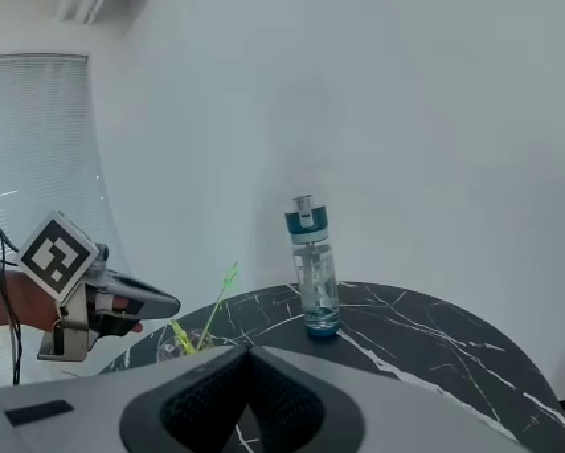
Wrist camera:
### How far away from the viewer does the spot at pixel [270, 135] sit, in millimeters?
665 mm

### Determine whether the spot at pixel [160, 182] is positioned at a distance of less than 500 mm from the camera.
No

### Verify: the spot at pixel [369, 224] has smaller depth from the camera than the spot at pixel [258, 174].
Yes

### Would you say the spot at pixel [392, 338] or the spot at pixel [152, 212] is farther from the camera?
The spot at pixel [152, 212]

